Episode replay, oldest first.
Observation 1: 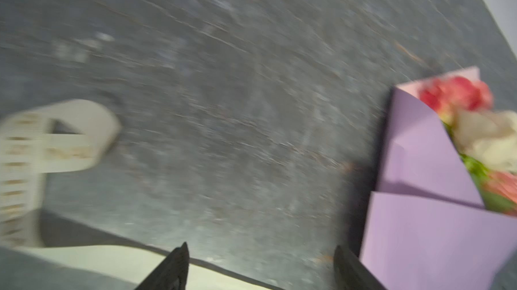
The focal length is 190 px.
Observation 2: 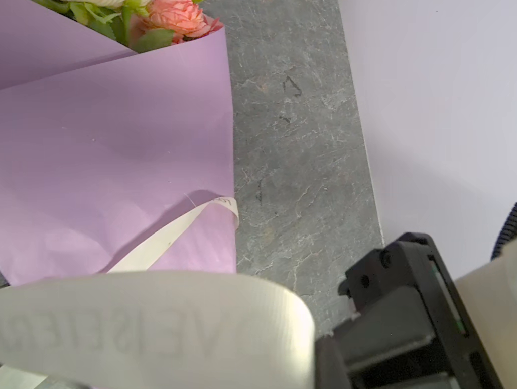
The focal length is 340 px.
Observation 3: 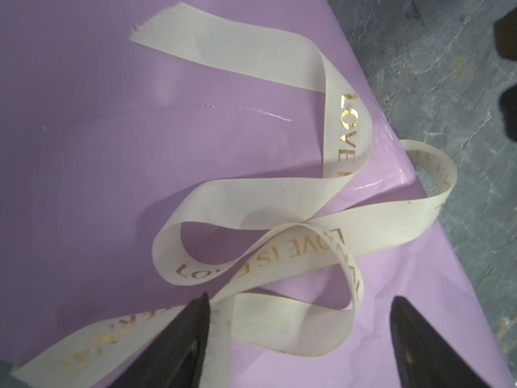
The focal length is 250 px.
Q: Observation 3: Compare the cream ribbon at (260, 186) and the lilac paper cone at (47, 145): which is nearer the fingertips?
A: cream ribbon
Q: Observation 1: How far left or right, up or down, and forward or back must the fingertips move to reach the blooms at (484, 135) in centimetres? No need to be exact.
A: 24 to the right; 1 up; 12 forward
